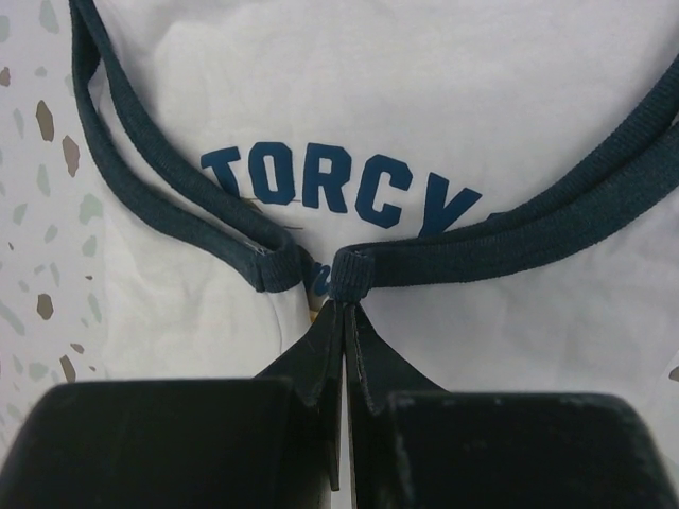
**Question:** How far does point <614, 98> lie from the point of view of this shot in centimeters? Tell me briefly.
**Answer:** Around 12.9cm.

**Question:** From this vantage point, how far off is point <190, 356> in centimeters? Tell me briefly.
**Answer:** Estimated at 22.0cm.

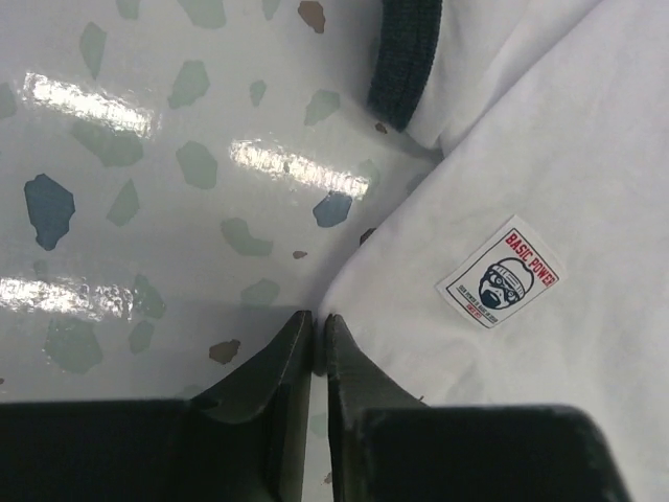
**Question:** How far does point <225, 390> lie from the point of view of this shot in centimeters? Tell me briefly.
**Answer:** Around 8.0cm.

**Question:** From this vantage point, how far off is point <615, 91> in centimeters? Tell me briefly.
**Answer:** Estimated at 14.8cm.

